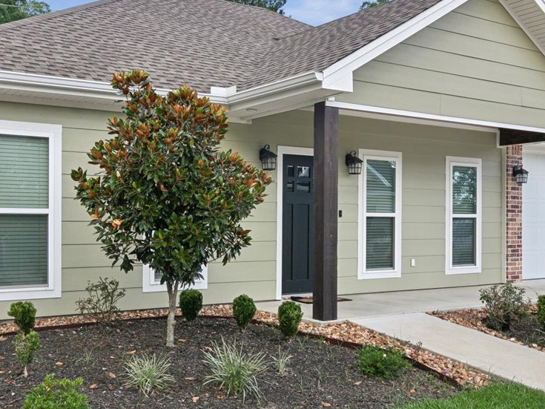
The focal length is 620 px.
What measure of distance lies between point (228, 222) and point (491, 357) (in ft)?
9.40

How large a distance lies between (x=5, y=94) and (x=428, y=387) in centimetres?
517

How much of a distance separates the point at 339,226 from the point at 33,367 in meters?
5.28

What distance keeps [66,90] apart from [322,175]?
297 cm

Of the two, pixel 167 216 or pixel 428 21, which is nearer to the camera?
pixel 167 216

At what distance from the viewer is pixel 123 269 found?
5.58 meters

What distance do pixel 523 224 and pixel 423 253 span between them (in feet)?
8.96

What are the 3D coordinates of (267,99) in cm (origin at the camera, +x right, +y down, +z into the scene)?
(-6, -123, 731)

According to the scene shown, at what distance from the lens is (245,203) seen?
5419mm

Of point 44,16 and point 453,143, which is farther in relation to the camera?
point 453,143

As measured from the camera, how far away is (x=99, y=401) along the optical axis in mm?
4312

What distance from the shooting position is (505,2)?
28.2ft

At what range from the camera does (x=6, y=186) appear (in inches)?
265

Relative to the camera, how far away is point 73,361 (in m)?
5.22

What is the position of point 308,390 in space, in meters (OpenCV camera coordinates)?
(0.28, 1.45, 4.83)

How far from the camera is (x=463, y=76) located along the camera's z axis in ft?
27.0

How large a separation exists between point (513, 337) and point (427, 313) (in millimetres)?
1064

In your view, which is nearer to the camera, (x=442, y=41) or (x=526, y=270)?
(x=442, y=41)

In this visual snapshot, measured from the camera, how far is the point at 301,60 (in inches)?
310

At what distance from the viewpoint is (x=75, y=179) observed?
5236 mm

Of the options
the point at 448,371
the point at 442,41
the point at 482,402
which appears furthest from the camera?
the point at 442,41

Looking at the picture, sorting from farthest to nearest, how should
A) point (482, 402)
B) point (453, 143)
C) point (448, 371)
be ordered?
point (453, 143)
point (448, 371)
point (482, 402)

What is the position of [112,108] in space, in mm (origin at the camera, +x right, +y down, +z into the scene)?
(-1926, -1148, 7442)
